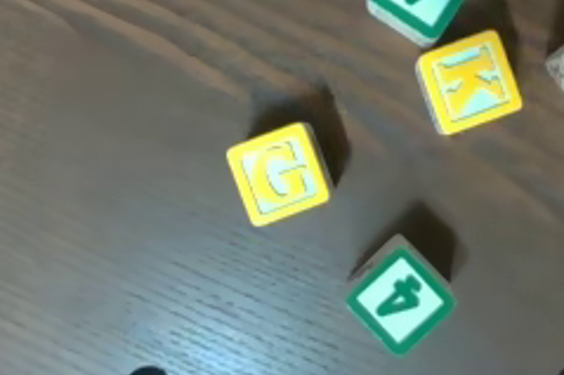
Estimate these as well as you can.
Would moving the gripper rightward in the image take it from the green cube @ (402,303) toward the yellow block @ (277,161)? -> no
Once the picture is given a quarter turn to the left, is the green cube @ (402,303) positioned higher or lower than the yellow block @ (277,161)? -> higher
